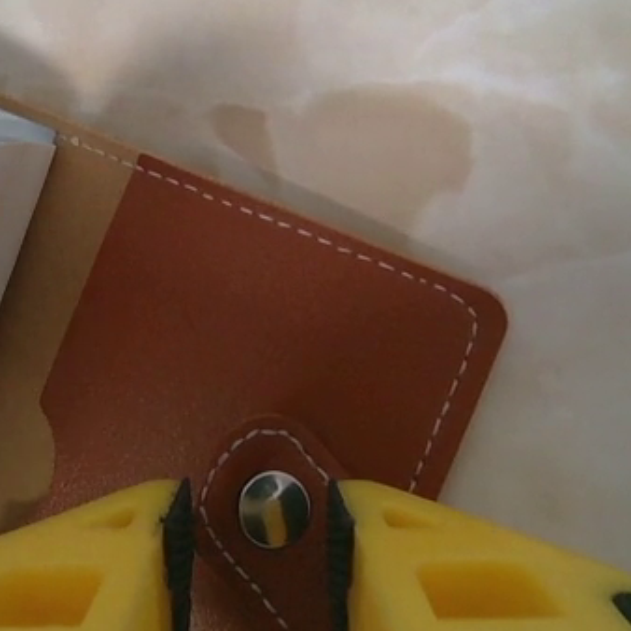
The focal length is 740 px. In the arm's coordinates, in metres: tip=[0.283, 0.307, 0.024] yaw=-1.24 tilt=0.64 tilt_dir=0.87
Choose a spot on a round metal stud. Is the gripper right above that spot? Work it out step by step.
Round metal stud: at (262, 508)
Where the gripper would land: (290, 495)
Gap right in the image ≈ -0.004 m
Gap up in the image ≈ -0.002 m
Image right, in the arm's axes = (cos(yaw), sin(yaw)) = (cos(-1.24), sin(-1.24)) = (0.325, -0.946)
Image up, in the arm's axes = (-sin(yaw), cos(yaw)) = (0.946, 0.325)
Move = gap right × image right + gap up × image up = -0.004 × (0.325, -0.946) + (-0.002) × (0.946, 0.325) = (-0.003, 0.003) m
Goal = tip + move = (0.283, 0.307) + (-0.003, 0.003) = (0.280, 0.310) m
Distance to move = √((-0.003)² + 0.003²) = 0.004 m
Lined up (within 0.02 m)? 0.004 < 0.02, so yes
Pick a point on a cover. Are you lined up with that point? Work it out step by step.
Cover: at (279, 325)
Where the gripper would land: (290, 495)
Gap right in the image ≈ -0.001 m
Gap up in the image ≈ 0.024 m
Image right, in the arm's axes = (cos(yaw), sin(yaw)) = (cos(-1.24), sin(-1.24)) = (0.325, -0.946)
Image up, in the arm's axes = (-sin(yaw), cos(yaw)) = (0.946, 0.325)
Move = gap right × image right + gap up × image up = -0.001 × (0.325, -0.946) + 0.024 × (0.946, 0.325) = (0.022, 0.009) m
Goal = tip + move = (0.283, 0.307) + (0.022, 0.009) = (0.305, 0.316) m
Distance to move = √(0.022² + 0.009²) = 0.024 m
Lined up (within 0.02 m)? 0.024 ≥ 0.02, so no
